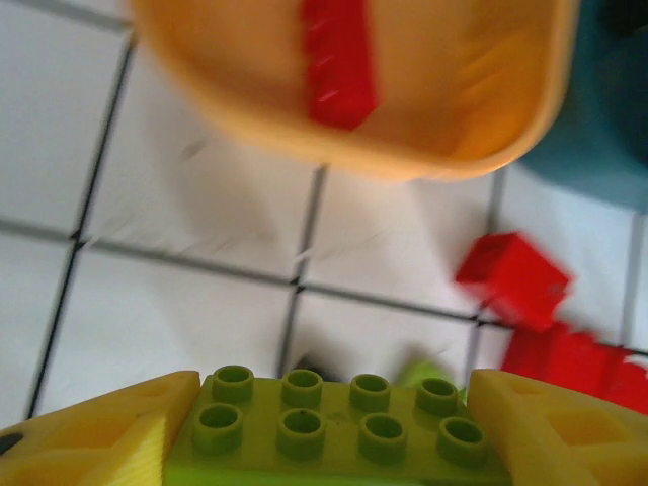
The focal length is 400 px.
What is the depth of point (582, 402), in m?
0.074
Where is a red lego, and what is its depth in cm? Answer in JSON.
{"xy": [340, 70], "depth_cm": 16.8}
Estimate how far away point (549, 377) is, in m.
0.186
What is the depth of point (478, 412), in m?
0.083
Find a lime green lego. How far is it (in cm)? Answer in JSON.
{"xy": [298, 429], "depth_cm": 7.4}
